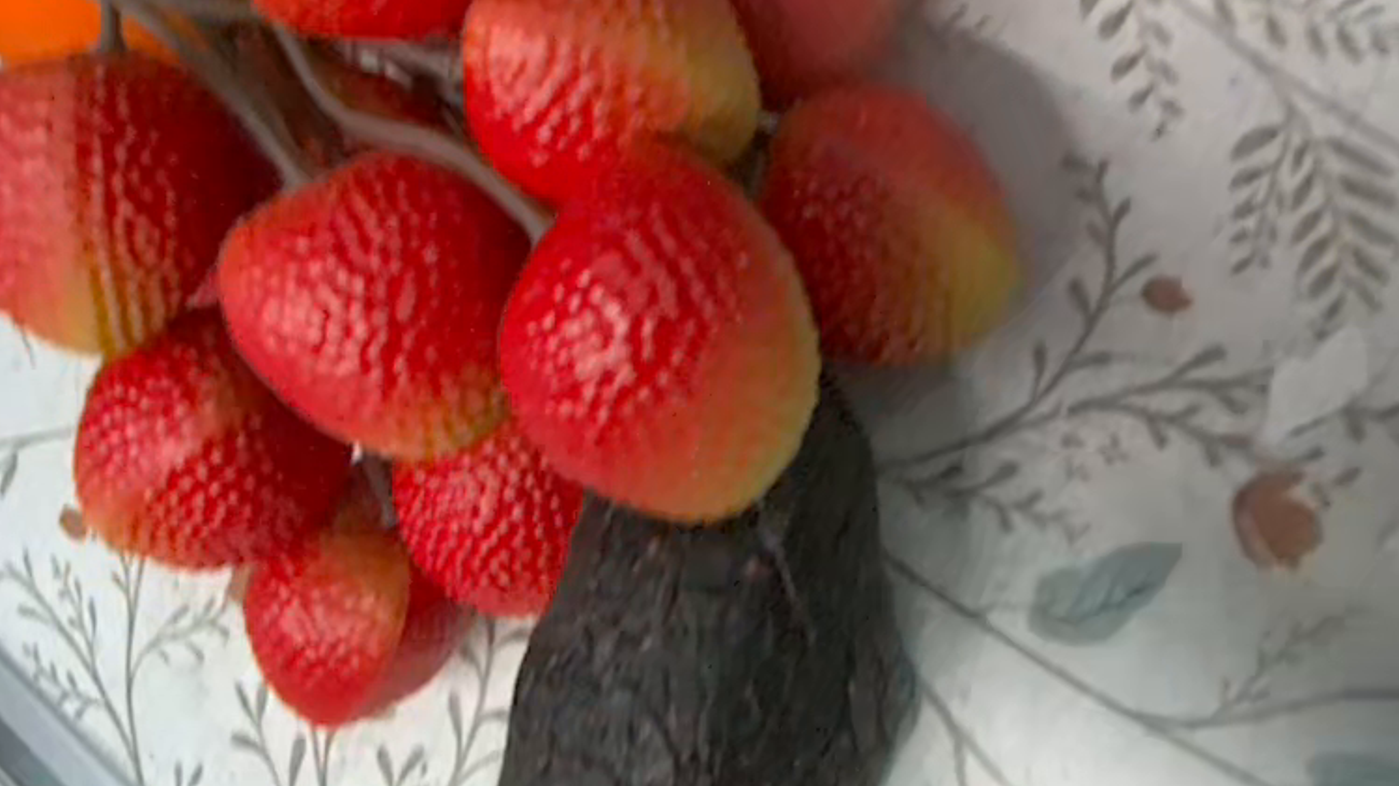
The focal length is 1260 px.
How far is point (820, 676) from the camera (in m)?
0.16
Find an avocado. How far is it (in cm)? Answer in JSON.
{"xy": [710, 704], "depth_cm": 15.3}
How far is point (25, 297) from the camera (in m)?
0.16
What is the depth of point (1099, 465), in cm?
18.4
